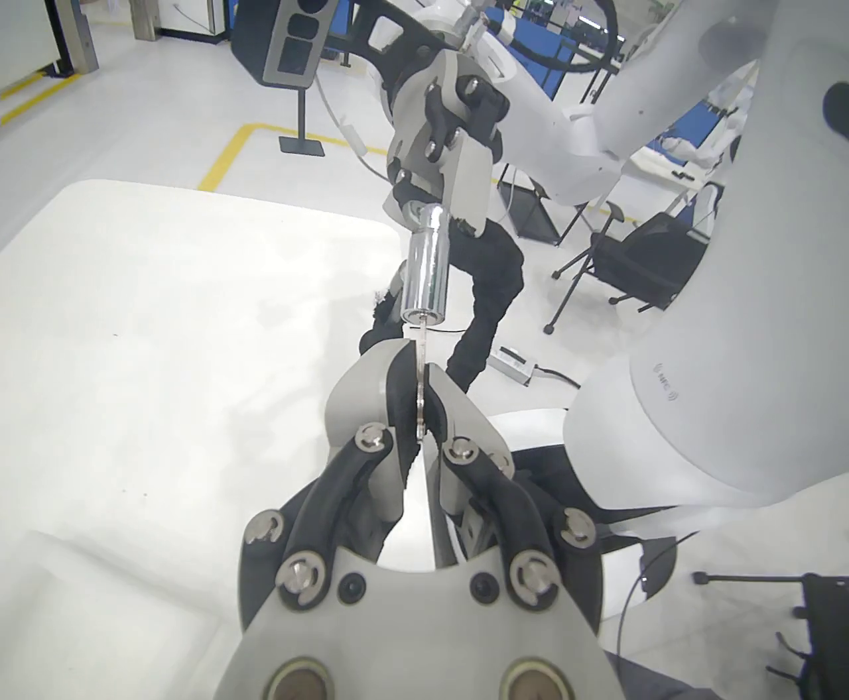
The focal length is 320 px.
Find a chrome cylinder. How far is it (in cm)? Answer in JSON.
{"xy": [426, 283], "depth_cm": 12.4}
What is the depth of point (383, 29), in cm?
18.9
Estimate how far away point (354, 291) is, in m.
0.520
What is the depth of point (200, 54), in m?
2.704
